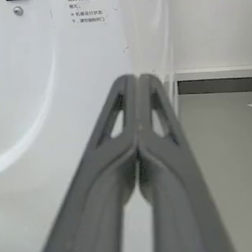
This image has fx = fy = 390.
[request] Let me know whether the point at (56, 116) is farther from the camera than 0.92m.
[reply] no
